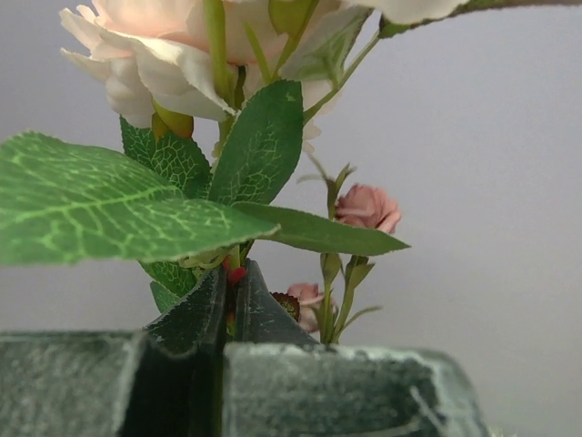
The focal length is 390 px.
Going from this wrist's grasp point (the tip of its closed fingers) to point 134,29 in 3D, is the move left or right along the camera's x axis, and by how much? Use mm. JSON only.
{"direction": "left", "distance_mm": 24}

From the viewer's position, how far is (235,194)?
0.106m

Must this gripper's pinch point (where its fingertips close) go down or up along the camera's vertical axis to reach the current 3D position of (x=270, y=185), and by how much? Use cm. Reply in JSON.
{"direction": "up", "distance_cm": 2.8}

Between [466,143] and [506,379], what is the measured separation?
1.171ft

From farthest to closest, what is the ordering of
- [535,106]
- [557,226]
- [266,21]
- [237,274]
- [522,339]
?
[522,339]
[557,226]
[535,106]
[237,274]
[266,21]

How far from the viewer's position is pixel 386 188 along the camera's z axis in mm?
446

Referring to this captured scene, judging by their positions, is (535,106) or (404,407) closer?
(404,407)

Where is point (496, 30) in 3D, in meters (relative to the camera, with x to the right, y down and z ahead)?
(0.170, -0.156, 0.341)

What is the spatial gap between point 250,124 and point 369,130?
33.5 centimetres

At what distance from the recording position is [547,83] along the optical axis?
35.5 cm

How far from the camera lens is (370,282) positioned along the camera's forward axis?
20.97 inches

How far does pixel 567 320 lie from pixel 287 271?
0.337 metres

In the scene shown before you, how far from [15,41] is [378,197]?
380 millimetres

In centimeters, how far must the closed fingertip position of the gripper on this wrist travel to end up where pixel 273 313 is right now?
5.9

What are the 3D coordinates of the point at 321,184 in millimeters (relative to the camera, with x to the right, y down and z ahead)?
(35, -40, 467)

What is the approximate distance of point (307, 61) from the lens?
0.106 m

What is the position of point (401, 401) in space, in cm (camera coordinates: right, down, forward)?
(0.9, 1.4, 3.2)

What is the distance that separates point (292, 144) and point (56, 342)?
0.280ft

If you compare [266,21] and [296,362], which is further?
[266,21]

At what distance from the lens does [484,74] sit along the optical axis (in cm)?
36.2

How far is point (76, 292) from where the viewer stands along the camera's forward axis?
456 mm

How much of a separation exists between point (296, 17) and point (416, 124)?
0.327 metres

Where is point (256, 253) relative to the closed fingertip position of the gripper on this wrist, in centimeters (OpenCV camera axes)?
(-3.0, 3.2, 41.1)

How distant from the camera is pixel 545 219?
418 mm

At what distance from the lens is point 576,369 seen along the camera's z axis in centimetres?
51.6

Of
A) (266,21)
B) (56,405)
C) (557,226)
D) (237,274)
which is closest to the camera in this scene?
(56,405)

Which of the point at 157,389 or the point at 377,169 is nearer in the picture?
the point at 157,389
